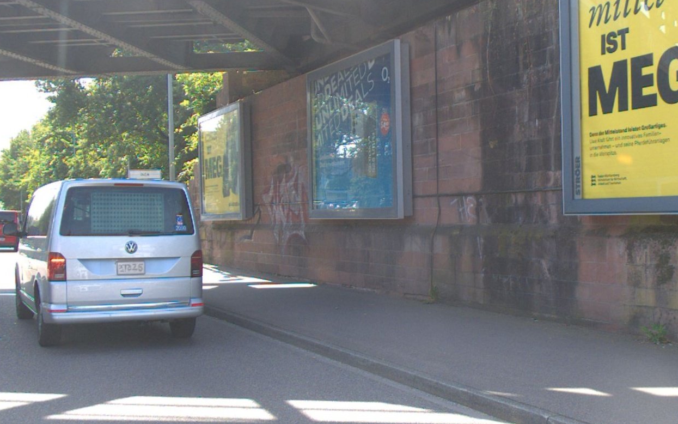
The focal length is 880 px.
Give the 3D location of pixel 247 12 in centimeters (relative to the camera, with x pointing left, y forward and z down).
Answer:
(180, 1773, -378)

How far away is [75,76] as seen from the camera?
944 inches

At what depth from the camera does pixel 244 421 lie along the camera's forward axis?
696 centimetres

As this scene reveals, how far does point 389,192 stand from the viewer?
14.9 m

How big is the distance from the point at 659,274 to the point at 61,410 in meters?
6.12

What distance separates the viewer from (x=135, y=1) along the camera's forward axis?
16895 mm

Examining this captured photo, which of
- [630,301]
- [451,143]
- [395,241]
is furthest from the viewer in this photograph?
[395,241]

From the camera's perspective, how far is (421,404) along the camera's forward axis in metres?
7.26

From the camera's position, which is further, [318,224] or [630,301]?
[318,224]

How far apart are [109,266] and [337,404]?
12.1 ft

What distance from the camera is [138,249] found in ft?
33.1

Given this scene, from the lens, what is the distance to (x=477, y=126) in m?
12.6

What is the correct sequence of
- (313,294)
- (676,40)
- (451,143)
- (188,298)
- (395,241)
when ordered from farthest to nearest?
(313,294) > (395,241) > (451,143) > (188,298) > (676,40)

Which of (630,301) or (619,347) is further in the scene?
(630,301)

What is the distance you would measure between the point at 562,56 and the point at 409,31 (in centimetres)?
716

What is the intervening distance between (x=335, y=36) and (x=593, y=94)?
10.3 metres

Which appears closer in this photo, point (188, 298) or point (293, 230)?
point (188, 298)

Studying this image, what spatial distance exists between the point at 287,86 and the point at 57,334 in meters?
9.98

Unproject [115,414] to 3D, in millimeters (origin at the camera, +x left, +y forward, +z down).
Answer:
(1750, 7090, 1516)

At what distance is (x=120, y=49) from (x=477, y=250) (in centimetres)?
1108

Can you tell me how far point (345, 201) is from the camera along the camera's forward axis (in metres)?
16.1

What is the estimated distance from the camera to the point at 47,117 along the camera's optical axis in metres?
44.7

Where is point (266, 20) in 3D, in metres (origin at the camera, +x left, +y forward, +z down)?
(1.48, 18.18, -3.73)
